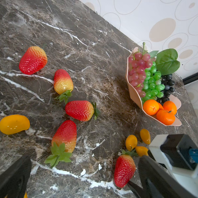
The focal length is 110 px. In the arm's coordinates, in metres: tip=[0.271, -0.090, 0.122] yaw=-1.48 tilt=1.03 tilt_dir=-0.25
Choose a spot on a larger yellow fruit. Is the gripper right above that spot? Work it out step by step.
Larger yellow fruit: at (14, 124)
Going straight down, the gripper lands at: (51, 161)
Offset right in the picture ≈ -0.062 m
Offset up in the picture ≈ 0.046 m
Picture right, in the arm's axes = (cos(yaw), sin(yaw)) = (cos(-1.48), sin(-1.48)) = (0.091, -0.996)
Picture up, in the arm's axes = (-sin(yaw), cos(yaw)) = (0.996, 0.091)
Move = offset right × picture right + offset up × picture up = -0.062 × (0.091, -0.996) + 0.046 × (0.996, 0.091) = (0.040, 0.066) m
Target = tip + move = (0.271, -0.090) + (0.040, 0.066) = (0.311, -0.024) m
Length of the move = √(0.040² + 0.066²) = 0.077 m
Lined up (within 0.02 m)? 0.077 ≥ 0.02, so no
